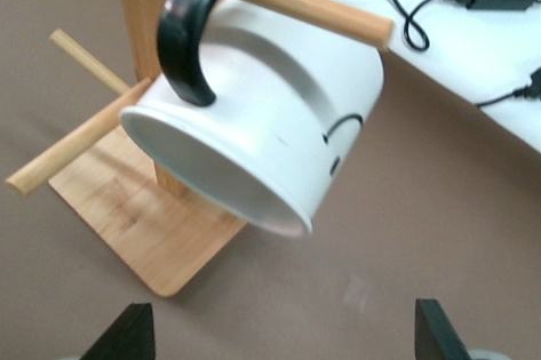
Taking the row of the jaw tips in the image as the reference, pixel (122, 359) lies below it.
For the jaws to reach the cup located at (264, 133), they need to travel 0.3 in left, 2.6 in up and 0.1 in back.
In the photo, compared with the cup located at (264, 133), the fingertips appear lower.
